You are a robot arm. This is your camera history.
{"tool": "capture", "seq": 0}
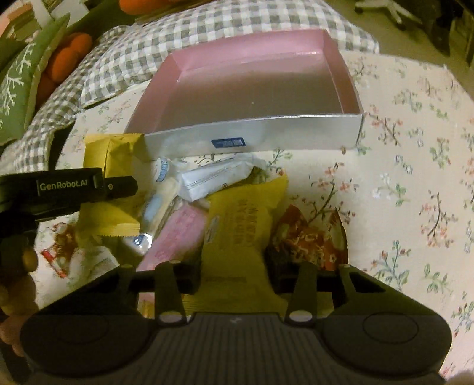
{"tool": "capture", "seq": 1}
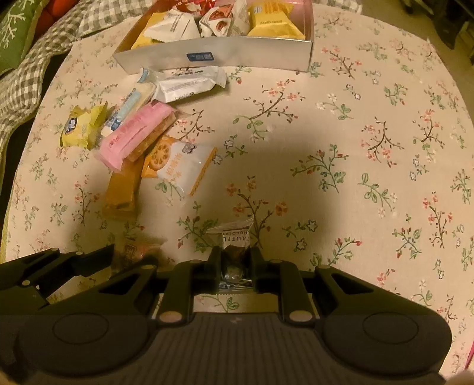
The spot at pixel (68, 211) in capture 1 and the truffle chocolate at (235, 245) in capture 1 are 0.226 metres apart.
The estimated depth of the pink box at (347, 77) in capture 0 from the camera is 0.176 metres.
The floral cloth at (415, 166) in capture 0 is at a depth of 0.165 metres.
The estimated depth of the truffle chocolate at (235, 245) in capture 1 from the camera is 0.136 metres.
